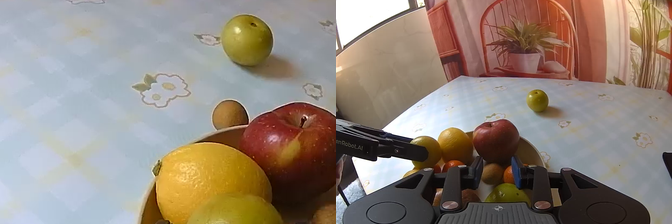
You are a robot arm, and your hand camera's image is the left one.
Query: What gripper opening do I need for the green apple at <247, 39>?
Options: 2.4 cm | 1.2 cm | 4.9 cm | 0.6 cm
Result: 4.9 cm
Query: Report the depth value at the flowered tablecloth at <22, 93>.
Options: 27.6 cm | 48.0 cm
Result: 27.6 cm
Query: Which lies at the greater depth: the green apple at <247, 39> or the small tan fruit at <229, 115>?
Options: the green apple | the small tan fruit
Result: the green apple
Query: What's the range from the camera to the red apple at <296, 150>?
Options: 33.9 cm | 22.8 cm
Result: 22.8 cm
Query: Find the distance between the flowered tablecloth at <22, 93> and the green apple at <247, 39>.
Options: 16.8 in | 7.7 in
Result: 7.7 in
